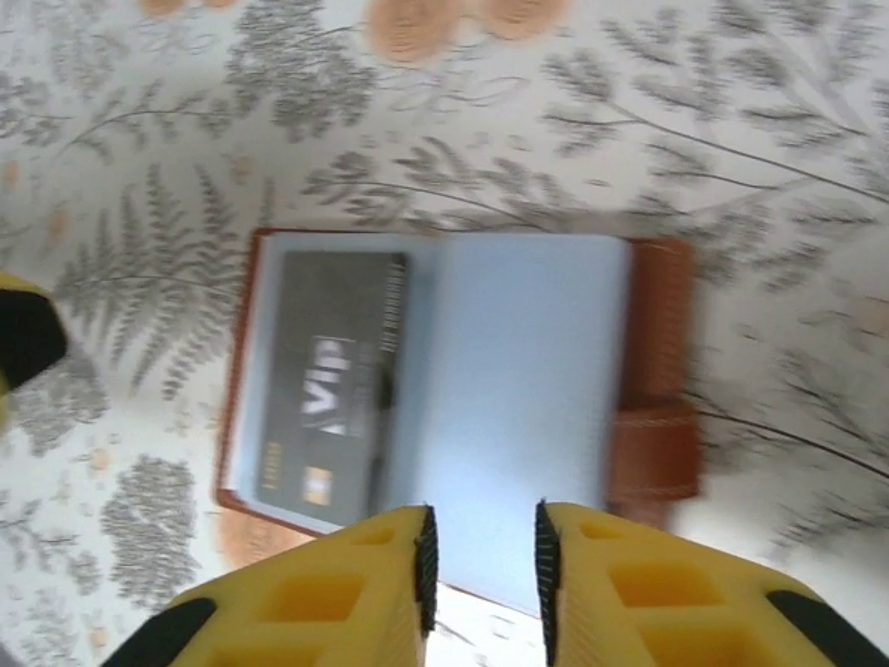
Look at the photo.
Measured left/right from the fingertips, the dark grey credit card at (320, 392) sits 2.1 in to the left.
The gripper's remaining advance to be level with the dark grey credit card at (320, 392) is 3.5 in.
